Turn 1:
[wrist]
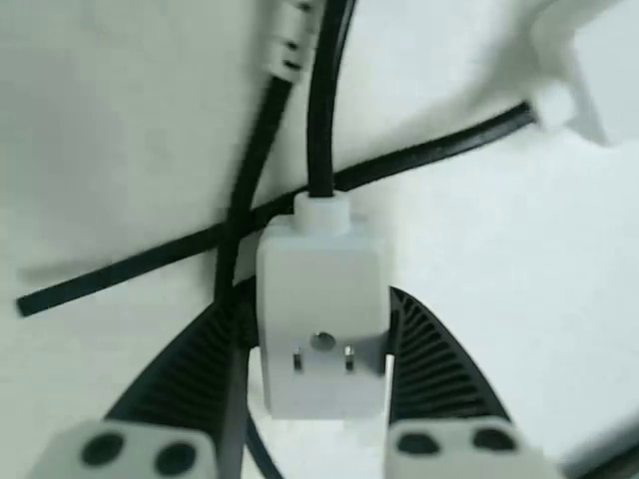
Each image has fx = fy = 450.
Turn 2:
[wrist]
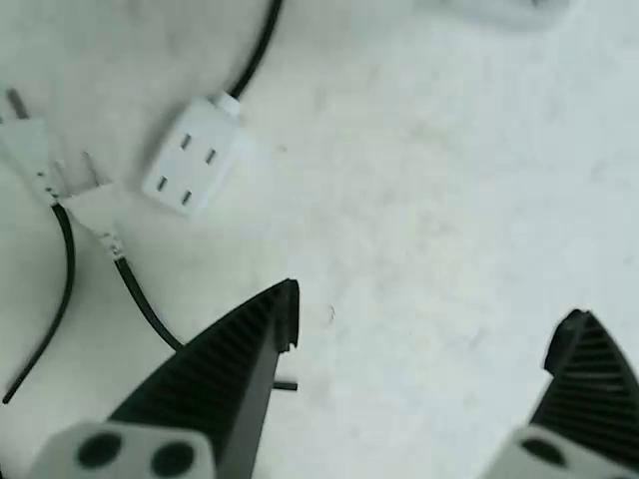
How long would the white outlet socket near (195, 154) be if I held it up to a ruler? roughly 6.2 centimetres
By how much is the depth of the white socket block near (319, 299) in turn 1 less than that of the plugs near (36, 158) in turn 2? 12.3 centimetres
